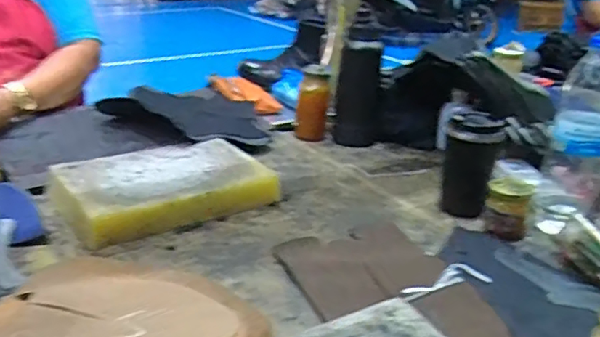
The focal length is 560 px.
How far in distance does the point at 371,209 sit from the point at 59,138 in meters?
0.573

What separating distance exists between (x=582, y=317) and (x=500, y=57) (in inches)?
32.10

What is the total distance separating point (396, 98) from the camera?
1127 millimetres

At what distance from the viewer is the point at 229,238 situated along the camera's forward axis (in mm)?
779

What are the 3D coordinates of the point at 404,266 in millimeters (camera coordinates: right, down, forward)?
(129, 122, 697)

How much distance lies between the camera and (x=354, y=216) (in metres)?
0.841

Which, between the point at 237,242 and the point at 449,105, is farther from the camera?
the point at 449,105

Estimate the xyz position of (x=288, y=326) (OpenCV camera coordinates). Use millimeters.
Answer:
(-12, 173, 616)

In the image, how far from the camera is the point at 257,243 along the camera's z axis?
77.1 centimetres

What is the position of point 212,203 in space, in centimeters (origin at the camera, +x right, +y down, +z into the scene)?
(-13.3, 5.4, 85.5)

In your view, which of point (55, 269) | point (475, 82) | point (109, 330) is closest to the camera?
point (109, 330)

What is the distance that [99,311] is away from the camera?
1.798 ft

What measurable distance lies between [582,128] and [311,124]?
0.531 metres

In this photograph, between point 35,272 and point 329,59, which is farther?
point 329,59

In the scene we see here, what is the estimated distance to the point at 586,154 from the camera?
73.9 cm

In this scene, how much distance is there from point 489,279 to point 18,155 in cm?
77.8

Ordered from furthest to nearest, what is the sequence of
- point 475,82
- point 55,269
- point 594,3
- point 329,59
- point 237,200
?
point 594,3, point 329,59, point 475,82, point 237,200, point 55,269

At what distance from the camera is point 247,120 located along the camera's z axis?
1.108 m

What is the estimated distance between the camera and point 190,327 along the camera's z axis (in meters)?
0.538

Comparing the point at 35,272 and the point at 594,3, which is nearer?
the point at 35,272

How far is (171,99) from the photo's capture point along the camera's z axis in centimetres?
120.8

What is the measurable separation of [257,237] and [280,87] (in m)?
0.593

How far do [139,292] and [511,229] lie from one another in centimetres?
50.5
